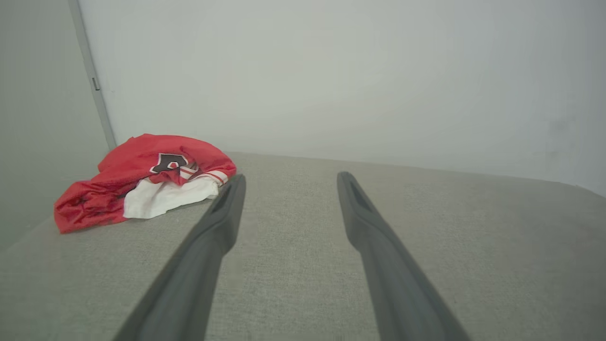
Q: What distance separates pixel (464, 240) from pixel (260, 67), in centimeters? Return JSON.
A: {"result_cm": 58.3}
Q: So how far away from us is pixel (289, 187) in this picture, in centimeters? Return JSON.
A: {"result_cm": 39.2}
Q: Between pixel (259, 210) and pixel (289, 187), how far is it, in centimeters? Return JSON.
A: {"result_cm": 7.9}
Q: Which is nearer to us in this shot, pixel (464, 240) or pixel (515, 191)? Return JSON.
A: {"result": "pixel (464, 240)"}
